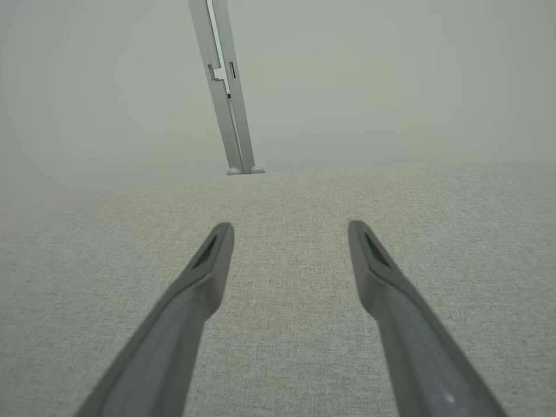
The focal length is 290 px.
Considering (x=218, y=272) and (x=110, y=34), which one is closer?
(x=218, y=272)

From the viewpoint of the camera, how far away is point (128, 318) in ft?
0.762

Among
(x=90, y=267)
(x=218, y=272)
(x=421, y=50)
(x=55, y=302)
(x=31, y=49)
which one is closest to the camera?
(x=218, y=272)

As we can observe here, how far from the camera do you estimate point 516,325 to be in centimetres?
19.4

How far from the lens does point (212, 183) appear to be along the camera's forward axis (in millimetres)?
449

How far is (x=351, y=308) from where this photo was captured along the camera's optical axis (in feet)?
0.713

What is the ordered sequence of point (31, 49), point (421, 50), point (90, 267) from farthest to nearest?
point (31, 49), point (421, 50), point (90, 267)

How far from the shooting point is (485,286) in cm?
22.2

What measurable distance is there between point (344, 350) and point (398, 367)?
5.55 inches

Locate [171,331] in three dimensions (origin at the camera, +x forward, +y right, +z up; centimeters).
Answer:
(6.6, -2.5, -2.9)

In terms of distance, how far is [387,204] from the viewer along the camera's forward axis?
0.329 metres

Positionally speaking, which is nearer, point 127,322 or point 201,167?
point 127,322

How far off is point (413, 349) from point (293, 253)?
20.9cm

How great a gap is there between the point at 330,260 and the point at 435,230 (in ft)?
0.373

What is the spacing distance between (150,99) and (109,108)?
0.390 ft

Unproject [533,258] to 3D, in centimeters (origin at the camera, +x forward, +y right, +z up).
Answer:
(24.1, 22.4, -4.3)

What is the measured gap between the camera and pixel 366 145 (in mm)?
731

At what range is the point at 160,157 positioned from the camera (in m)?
0.796

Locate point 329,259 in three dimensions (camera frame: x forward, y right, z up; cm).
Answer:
(26.2, 4.7, -4.7)

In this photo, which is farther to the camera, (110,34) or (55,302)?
(110,34)

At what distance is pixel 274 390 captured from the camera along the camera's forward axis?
0.178 meters

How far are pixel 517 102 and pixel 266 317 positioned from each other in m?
0.784

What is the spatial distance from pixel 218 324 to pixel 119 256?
15.1 cm
